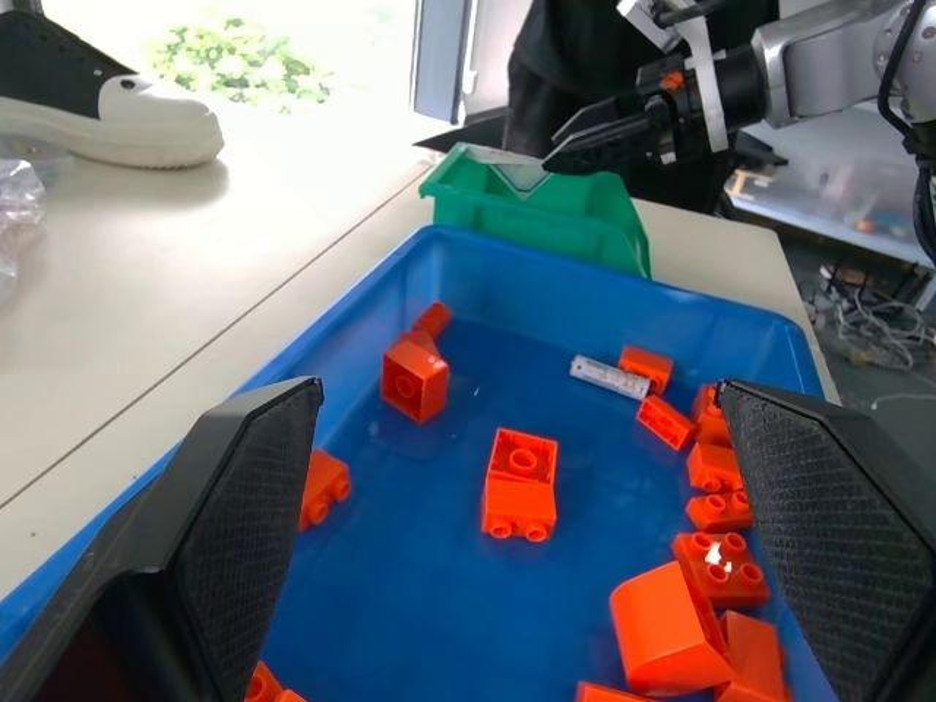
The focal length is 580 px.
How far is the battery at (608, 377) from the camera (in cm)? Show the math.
Real span ≈ 4.6 cm
Edges: (571, 364), (648, 391)
Apparent span = √((648 - 571)² + (391 - 364)²) = 82 px
Distance from the camera = focal length × real span / apparent span = 580 × 4.6 / 82 = 32.5 cm
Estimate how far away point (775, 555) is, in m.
0.08
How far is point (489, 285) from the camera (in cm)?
36.7
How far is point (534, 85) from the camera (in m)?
0.78
